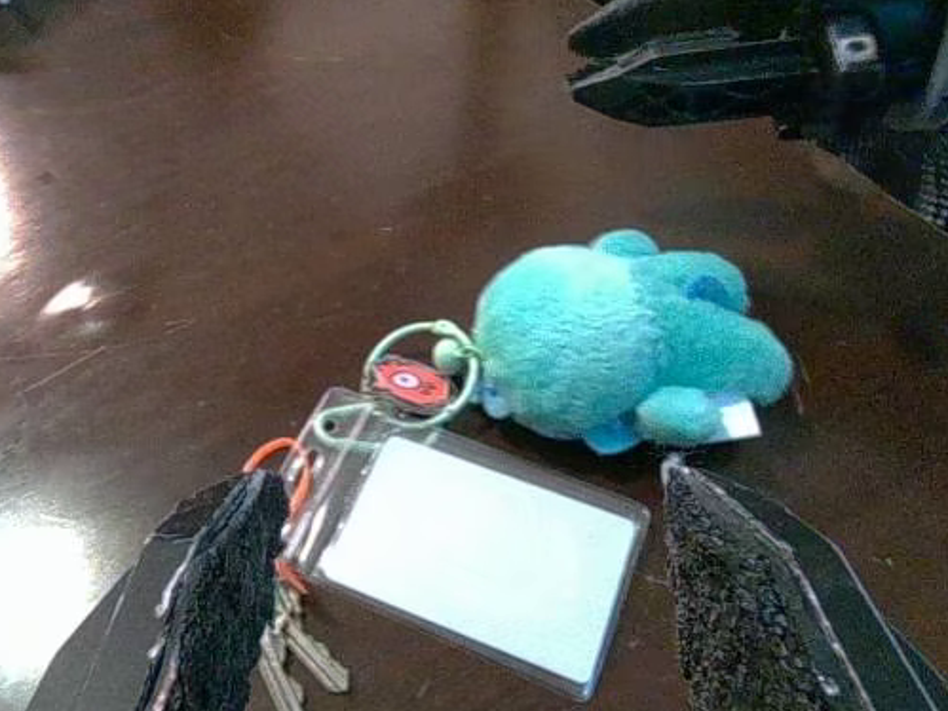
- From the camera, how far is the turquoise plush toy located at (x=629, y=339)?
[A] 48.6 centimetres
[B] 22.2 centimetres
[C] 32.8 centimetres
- [B]
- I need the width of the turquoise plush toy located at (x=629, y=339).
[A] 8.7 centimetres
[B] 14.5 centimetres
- [A]
